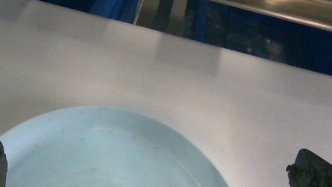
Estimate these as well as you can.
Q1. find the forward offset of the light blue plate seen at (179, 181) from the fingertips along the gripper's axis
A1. 86 millimetres

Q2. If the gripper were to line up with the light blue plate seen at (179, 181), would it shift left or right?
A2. right

